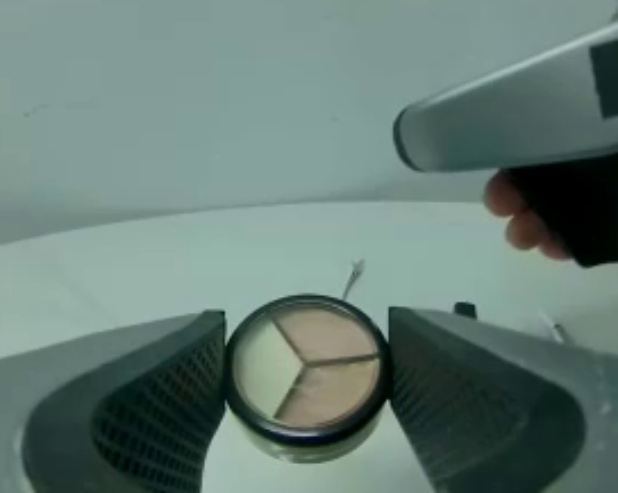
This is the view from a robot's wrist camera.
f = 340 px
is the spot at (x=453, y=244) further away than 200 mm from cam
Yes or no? Yes
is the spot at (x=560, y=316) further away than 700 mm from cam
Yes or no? No
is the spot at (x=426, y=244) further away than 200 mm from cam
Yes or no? Yes
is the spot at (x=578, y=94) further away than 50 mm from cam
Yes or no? Yes
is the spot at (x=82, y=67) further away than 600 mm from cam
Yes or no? No
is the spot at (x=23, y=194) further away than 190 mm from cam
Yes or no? Yes
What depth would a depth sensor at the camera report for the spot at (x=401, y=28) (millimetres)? 400
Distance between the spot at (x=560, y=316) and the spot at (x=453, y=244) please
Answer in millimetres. 150
